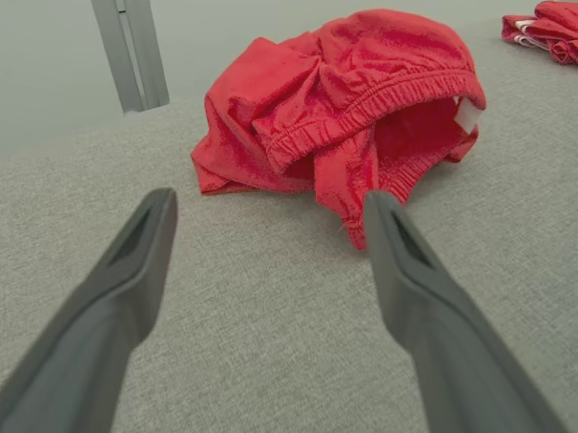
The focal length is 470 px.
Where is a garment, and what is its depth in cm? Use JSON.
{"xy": [342, 105], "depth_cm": 24.9}
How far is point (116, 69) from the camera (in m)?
0.717
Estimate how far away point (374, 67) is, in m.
0.253
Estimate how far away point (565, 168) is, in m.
0.297
